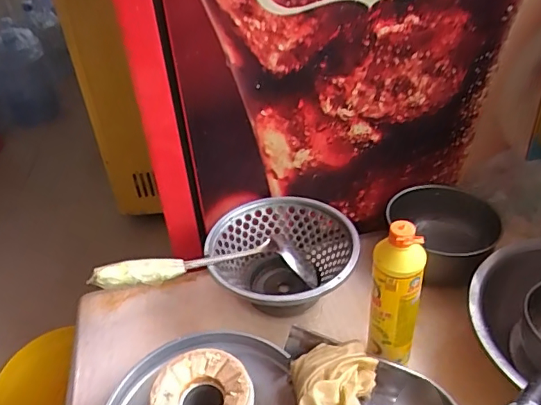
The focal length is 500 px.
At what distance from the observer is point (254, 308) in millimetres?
804

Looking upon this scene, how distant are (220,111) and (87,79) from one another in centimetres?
99.9

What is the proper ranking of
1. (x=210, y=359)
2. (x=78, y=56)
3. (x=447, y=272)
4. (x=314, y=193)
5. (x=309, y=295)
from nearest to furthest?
(x=210, y=359) → (x=309, y=295) → (x=447, y=272) → (x=314, y=193) → (x=78, y=56)

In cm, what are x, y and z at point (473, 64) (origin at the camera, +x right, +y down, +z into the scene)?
(31.7, -21.6, 78.7)

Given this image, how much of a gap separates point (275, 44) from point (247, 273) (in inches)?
14.32

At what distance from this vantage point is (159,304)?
0.81m

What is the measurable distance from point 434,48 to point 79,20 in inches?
44.75

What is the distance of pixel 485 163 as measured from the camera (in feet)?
2.88

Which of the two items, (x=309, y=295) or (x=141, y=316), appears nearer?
(x=309, y=295)

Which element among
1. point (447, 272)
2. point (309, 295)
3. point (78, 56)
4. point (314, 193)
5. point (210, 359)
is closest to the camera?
point (210, 359)

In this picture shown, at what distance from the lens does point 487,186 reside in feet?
2.96

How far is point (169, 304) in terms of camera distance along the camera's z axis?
2.679 feet

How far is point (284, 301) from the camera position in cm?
66.9

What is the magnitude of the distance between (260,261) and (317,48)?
1.151 ft

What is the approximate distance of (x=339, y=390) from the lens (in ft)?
1.79

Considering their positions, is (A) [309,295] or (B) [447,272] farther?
(B) [447,272]

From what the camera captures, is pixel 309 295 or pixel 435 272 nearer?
pixel 309 295

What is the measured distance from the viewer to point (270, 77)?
0.74 meters

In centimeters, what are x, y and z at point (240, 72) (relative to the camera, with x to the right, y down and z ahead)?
(-4.3, -18.9, 73.5)

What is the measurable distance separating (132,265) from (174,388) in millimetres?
201

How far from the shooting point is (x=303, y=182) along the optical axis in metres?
0.86

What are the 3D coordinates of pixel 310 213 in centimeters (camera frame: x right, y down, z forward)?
(6.5, 1.8, 82.7)

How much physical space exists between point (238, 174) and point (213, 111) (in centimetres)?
11.5
